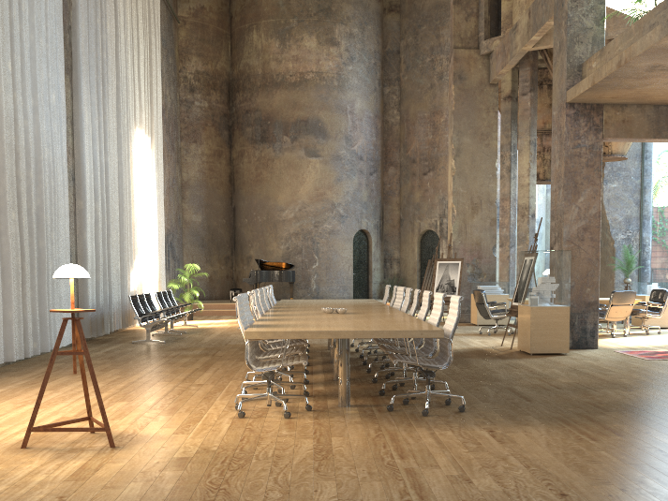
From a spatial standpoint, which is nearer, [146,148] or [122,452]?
[122,452]

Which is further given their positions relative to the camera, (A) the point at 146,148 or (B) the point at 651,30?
(A) the point at 146,148

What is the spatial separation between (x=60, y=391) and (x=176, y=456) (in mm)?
3571

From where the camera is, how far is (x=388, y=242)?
92.6 feet

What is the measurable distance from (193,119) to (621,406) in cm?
2133

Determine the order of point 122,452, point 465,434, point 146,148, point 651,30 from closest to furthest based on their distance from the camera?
point 122,452
point 465,434
point 651,30
point 146,148

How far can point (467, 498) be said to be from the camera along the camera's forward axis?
4.31 meters

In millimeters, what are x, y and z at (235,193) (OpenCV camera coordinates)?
(-3203, -1830, 27709)

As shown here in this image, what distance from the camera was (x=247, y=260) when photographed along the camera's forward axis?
2703cm

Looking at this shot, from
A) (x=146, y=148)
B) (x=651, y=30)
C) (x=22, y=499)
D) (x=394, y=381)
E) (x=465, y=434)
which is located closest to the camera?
(x=22, y=499)

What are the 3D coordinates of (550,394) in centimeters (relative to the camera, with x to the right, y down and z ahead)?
(217, 144, 803)

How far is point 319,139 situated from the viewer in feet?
86.3

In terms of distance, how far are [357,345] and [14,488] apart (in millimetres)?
9411

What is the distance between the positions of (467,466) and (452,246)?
13522mm

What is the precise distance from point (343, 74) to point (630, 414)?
69.0 ft

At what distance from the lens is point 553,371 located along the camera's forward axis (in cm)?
997

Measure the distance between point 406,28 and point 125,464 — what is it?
24631 millimetres

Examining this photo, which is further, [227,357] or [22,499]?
[227,357]

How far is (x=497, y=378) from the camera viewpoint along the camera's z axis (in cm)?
930

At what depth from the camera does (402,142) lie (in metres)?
28.1

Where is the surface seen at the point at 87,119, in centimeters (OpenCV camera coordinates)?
(-426, -224, 1499)

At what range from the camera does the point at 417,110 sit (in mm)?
27414

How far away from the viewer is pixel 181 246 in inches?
1024
